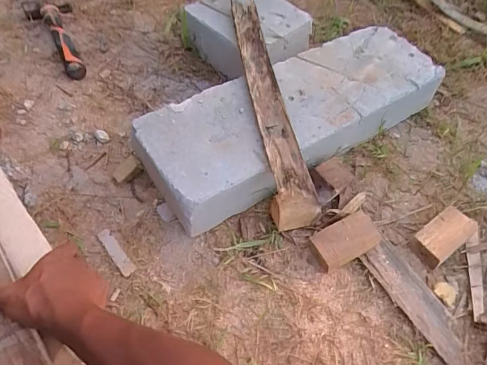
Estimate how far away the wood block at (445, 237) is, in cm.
66.3
